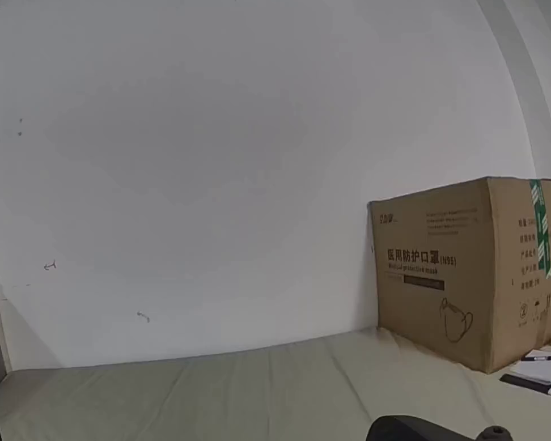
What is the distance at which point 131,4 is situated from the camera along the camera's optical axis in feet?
3.645

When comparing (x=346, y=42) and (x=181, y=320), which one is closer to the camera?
(x=181, y=320)

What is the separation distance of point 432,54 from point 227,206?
1404 millimetres

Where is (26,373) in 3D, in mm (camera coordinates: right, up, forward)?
(-860, -542, 804)

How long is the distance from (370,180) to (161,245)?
86.8 centimetres

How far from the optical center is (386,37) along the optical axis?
143.2 cm

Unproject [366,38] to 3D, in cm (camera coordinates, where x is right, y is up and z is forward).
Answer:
(48.0, 86.2, 139.5)

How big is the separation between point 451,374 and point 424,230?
441mm

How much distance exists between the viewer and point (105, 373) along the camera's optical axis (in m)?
0.861

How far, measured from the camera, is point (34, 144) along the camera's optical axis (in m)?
0.958

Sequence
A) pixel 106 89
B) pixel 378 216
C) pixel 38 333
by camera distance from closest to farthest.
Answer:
pixel 38 333 < pixel 106 89 < pixel 378 216

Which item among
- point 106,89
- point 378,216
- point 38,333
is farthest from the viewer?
point 378,216

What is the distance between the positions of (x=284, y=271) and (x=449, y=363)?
64.9 cm

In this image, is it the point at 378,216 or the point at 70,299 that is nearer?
the point at 70,299

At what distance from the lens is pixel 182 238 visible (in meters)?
1.089

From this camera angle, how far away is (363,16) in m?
1.411

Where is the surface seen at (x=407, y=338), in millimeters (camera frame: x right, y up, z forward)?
(497, -398, 1077)

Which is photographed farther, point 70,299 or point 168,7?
point 168,7

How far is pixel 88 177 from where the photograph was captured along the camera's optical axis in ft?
3.321

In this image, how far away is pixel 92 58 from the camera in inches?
41.22

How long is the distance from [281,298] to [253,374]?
35.5cm

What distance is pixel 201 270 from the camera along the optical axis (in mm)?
1099

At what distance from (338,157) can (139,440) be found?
116.7 cm
